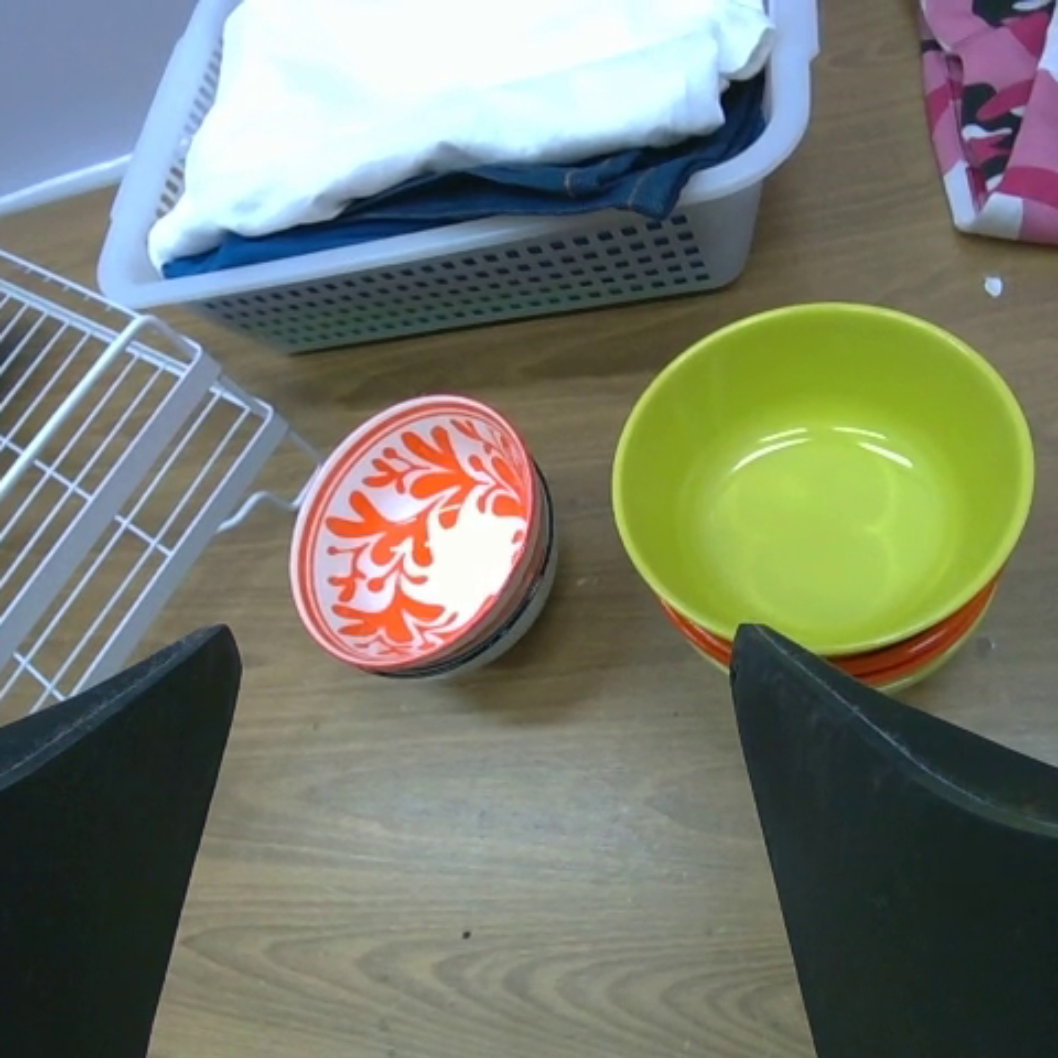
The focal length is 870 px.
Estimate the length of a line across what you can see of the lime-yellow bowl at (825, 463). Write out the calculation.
Physical size ≈ 11.2 cm
Edge pixels: (613, 479), (1032, 479)
Size in the image = 1032 - 613 = 419 px
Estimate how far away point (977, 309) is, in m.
0.370
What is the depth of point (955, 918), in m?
0.073
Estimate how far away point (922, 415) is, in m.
0.264
